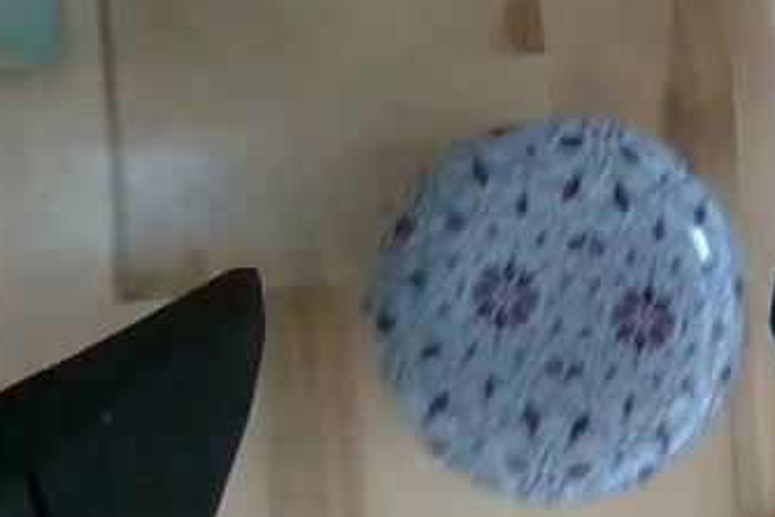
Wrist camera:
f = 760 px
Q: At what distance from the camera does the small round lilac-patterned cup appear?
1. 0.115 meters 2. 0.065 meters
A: 1
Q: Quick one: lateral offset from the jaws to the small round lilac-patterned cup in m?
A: Right by 0.003 meters.
